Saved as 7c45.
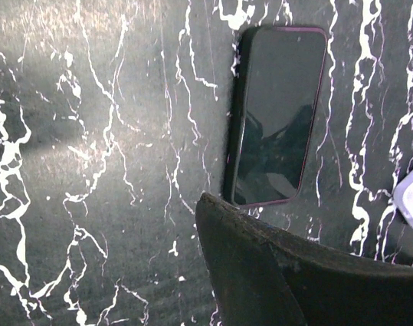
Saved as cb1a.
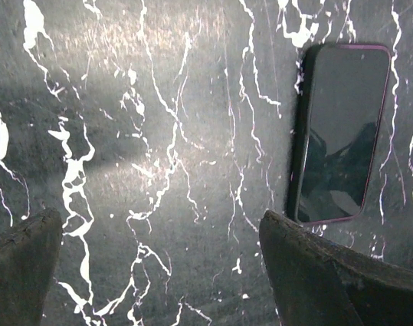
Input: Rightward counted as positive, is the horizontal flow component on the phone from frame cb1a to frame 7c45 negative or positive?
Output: negative
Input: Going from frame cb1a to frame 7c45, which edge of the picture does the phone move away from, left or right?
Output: right
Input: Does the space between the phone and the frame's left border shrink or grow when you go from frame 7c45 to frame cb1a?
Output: grow
